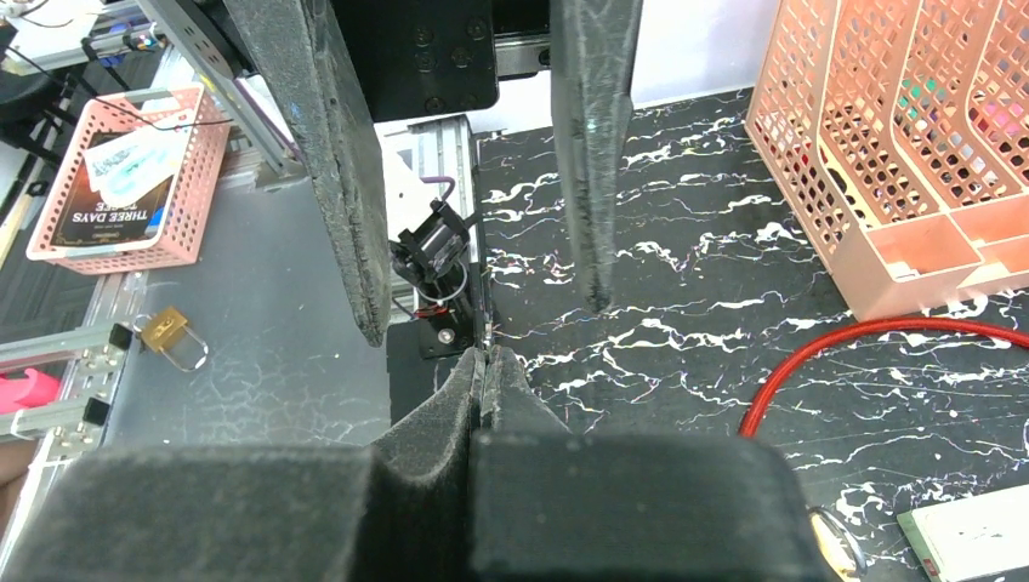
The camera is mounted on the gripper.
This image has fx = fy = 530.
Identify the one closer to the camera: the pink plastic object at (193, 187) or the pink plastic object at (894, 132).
pink plastic object at (894, 132)
